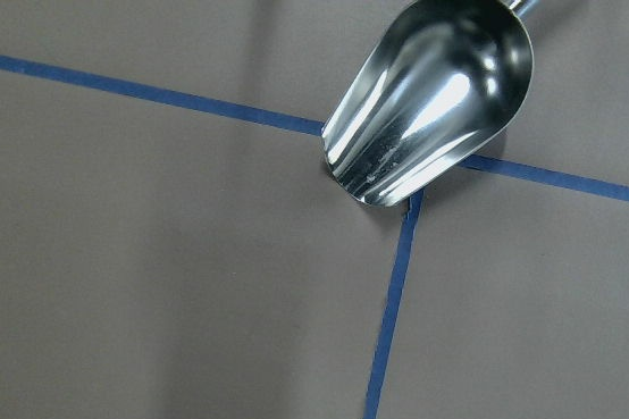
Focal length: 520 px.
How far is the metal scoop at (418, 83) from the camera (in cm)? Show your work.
True span ~ 9.5 cm
Opposite edges: (372, 51), (493, 136)
Span in the image = sqrt((493 - 372)**2 + (136 - 51)**2) = 148 px
Depth = focal length * true span / span in the image = 520 * 9.5 / 148 = 33.4 cm
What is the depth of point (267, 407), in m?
0.369
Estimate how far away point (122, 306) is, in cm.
36.8
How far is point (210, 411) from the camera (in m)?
0.369
